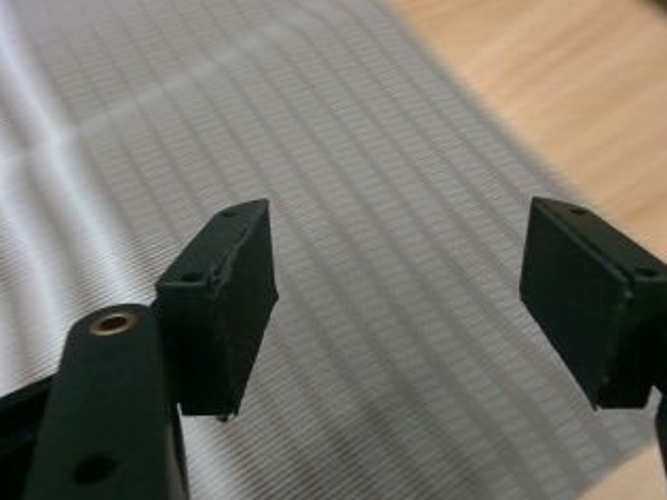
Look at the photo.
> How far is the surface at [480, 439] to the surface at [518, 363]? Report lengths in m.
Best guess: 0.028 m.
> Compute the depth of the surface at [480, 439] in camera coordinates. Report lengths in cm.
Approximately 13.8 cm.
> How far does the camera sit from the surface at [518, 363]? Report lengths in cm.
Maybe 14.6 cm.
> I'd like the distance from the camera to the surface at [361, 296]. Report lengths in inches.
The camera is 6.4 in from the surface at [361, 296].
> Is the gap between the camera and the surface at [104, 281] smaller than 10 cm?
No
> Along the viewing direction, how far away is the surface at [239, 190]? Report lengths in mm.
186 mm, roughly.
